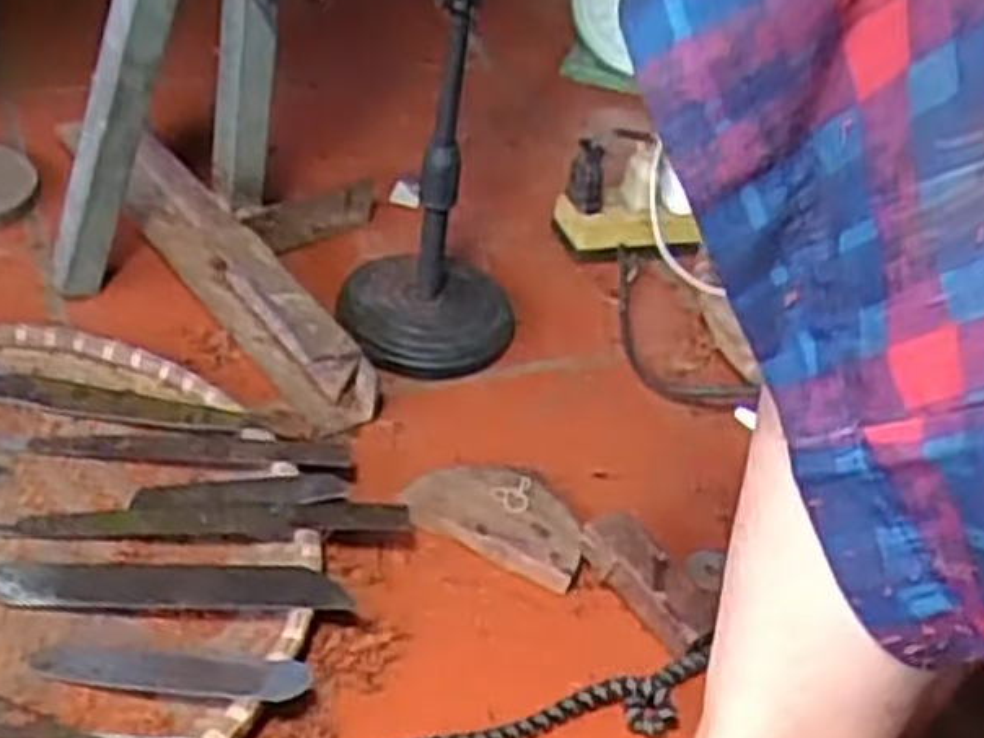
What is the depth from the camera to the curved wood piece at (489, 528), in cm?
65.1
